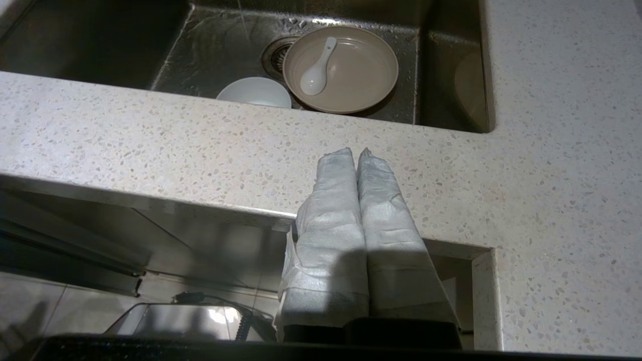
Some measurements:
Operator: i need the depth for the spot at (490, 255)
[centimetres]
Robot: About 24.4 cm.
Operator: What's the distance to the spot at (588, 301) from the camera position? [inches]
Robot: About 9.0 in.
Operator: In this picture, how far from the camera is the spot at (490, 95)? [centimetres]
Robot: About 31.3 cm.
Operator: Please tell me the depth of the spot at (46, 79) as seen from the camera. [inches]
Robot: About 12.5 in.
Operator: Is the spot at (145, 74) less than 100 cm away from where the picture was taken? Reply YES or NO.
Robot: YES.
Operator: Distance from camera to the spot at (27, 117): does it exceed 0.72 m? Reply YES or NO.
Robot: NO.
